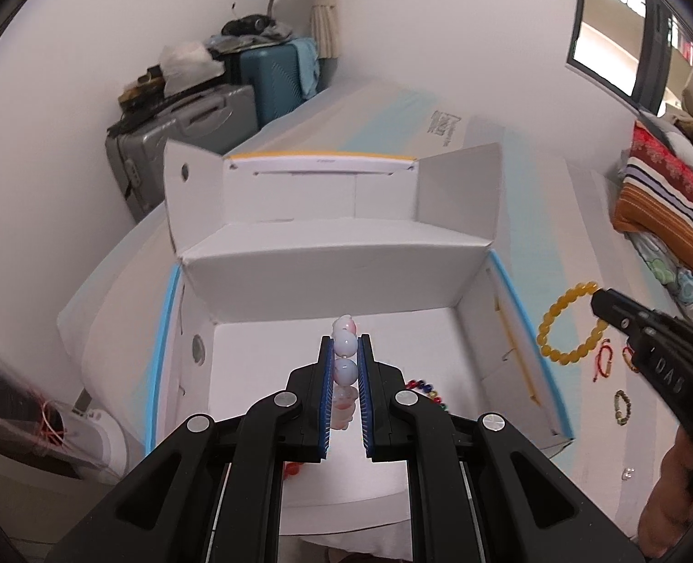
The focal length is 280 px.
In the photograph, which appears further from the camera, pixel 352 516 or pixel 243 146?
pixel 243 146

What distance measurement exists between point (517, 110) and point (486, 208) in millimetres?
985

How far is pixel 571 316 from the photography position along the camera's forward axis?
37.9 cm

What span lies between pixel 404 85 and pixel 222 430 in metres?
1.290

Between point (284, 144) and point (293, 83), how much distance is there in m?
0.446

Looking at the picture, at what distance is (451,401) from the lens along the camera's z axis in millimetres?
290

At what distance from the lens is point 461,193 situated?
1.129ft

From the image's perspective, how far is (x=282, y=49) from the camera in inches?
27.52

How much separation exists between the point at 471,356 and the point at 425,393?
0.272ft

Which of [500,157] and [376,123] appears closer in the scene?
[500,157]

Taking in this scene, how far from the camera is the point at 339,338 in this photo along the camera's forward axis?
0.382 feet

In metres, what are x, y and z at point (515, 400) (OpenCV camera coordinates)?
(0.179, 0.125, 0.238)

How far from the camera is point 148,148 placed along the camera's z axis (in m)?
0.470

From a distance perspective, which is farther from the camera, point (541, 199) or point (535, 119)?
point (535, 119)

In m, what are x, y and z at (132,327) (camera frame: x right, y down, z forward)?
(-0.298, 0.065, 0.305)

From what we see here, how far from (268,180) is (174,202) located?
223 mm

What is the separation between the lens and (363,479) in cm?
23.3

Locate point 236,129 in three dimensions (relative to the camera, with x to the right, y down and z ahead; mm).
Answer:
(-334, -463, 720)

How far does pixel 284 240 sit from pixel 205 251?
0.081 metres

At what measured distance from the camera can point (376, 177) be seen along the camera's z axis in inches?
18.29

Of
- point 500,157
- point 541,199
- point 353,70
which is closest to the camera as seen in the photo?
point 500,157

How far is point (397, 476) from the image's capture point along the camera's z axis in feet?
0.771

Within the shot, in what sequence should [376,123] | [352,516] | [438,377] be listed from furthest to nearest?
[376,123]
[438,377]
[352,516]
